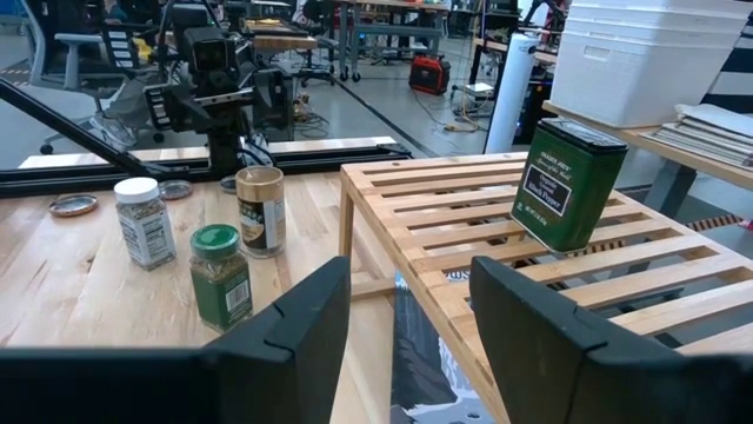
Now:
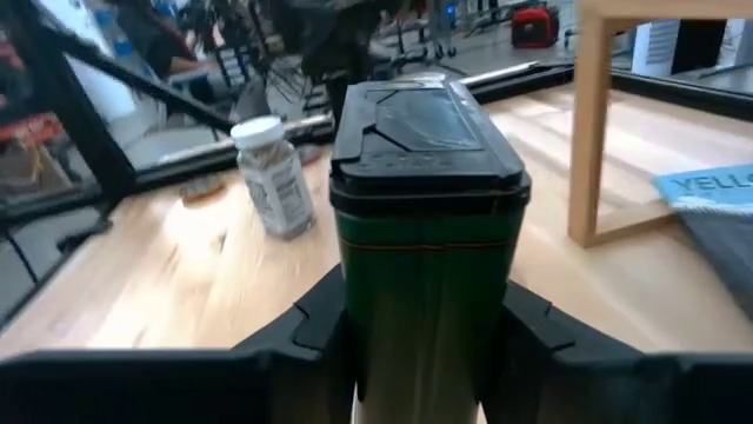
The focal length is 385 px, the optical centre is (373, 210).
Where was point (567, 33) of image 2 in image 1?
[454, 87]
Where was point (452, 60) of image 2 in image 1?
[355, 85]
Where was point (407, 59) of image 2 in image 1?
[313, 74]
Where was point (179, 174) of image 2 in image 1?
[50, 188]
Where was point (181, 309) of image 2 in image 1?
[47, 319]
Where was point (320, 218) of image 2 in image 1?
[179, 252]
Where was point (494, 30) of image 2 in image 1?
[399, 65]
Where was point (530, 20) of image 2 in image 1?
[426, 68]
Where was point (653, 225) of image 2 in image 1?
[384, 292]
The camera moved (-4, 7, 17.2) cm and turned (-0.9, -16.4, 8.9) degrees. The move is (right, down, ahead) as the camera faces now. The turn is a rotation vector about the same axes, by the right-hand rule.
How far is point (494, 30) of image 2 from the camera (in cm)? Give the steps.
In image 1: (399, 65)
Lens distortion: small
With the camera's turn undone = (399, 65) rotated by (0.9, 16.4, -8.9) degrees = (490, 39)
Disparity in y = 39 - 30 = 9 px, too small to triangulate
Depth: about 508.8 cm
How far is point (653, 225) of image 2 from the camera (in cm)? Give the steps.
In image 1: (384, 292)
Lens distortion: small
With the camera's turn undone = (384, 292) rotated by (0.9, 16.4, -8.9) degrees = (511, 278)
Disparity in x = 511 - 653 = -142 px
Pixels from centre = 511 - 373 = 138 px
Depth = (focal length * move right - pixels from centre * move ahead) / disparity = (385 * (-4) - 138 * 17.2) / (-142) = (-1540 - 2373.6) / (-142) = -3913.6 / (-142) = 27.6 cm
